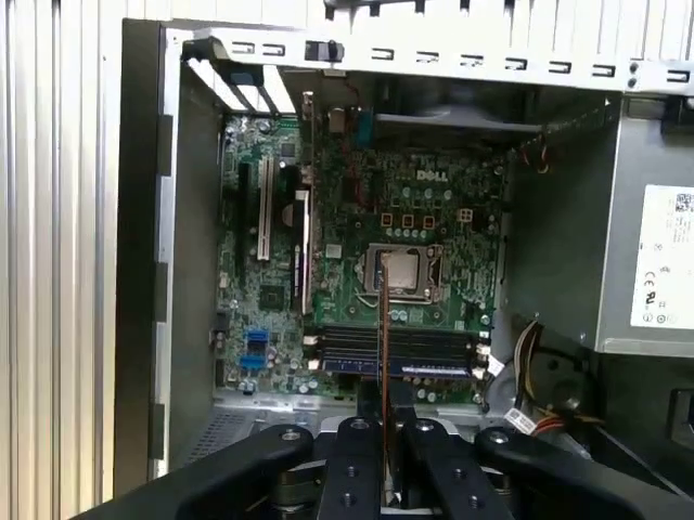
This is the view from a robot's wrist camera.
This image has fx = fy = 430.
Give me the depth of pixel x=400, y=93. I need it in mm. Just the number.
233

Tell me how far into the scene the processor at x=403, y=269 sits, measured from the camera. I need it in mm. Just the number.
374

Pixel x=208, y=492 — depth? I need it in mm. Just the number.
85

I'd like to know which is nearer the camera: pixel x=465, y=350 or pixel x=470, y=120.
pixel x=470, y=120

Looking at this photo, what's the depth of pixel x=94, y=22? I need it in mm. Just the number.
372

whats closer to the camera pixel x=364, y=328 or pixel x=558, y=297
pixel x=558, y=297

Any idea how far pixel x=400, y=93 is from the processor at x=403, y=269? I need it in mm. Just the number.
173

